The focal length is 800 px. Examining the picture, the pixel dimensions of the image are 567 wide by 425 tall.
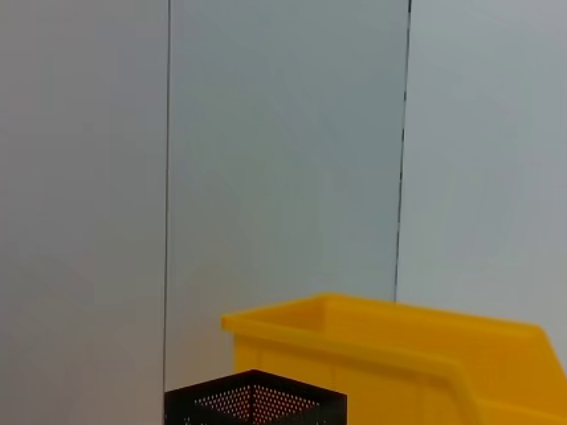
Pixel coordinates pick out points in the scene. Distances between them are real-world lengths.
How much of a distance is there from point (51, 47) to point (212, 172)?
0.185 meters

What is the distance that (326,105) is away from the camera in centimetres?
79.2

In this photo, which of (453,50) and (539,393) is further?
(453,50)

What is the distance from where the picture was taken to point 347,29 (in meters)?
0.817

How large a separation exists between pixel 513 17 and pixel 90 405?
60.2cm

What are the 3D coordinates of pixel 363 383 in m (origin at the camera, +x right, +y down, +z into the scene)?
(0.051, 0.109, 0.516)

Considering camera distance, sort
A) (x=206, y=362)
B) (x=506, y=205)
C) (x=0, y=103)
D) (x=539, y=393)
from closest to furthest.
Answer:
(x=0, y=103)
(x=539, y=393)
(x=206, y=362)
(x=506, y=205)

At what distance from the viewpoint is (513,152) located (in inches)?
34.77

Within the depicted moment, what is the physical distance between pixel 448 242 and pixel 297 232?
236 millimetres

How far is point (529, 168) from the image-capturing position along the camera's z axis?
876 millimetres

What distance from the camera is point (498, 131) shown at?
89.0cm

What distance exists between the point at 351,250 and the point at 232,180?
0.230 metres

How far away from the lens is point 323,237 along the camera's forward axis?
809 millimetres

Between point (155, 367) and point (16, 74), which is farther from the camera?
point (155, 367)

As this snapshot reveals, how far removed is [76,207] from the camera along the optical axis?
0.531 m

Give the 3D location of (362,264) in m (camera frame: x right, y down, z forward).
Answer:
(0.086, 0.057, 0.884)

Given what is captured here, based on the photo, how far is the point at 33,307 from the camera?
0.507m

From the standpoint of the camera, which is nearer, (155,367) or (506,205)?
(155,367)

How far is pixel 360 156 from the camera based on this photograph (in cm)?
86.2

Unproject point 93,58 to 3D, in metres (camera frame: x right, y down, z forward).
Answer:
(-0.126, -0.102, 0.534)

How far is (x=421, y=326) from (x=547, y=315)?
0.296 m

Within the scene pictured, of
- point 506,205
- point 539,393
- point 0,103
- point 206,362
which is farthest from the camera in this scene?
point 506,205

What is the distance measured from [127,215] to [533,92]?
496mm
